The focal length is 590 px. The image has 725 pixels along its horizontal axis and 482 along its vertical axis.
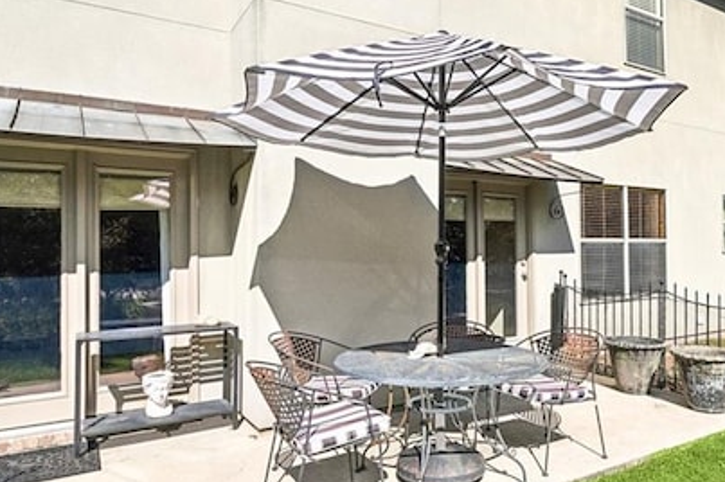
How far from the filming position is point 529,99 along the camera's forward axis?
5.14 metres

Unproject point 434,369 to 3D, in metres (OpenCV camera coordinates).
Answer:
(0.57, 0.99, 4.56)

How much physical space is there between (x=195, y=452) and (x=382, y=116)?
11.7 ft

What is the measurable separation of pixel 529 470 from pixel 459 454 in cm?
64

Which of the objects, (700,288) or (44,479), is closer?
(44,479)

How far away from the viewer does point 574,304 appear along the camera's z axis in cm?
888

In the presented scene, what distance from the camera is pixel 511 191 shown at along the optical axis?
8.84m

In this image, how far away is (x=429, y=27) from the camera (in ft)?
23.7

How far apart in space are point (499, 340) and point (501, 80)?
2803mm

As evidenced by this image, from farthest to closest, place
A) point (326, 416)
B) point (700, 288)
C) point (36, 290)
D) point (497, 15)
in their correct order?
point (700, 288) > point (497, 15) > point (36, 290) > point (326, 416)

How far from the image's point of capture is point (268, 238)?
6.08 metres

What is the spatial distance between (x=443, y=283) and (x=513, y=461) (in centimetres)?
166

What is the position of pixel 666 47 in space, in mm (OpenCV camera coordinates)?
(5587, -3554, 10284)

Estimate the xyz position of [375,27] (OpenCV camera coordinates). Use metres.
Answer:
(0.16, -2.47, 6.83)

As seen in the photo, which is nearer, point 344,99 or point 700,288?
point 344,99

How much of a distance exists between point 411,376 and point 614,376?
175 inches

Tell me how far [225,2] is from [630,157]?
6.88 meters

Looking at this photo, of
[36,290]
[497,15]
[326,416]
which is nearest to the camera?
[326,416]

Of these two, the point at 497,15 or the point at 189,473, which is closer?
the point at 189,473

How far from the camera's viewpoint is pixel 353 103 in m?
5.21

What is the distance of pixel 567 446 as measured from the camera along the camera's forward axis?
17.4 feet

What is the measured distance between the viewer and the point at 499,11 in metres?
8.55

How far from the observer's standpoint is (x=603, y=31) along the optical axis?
9536 mm
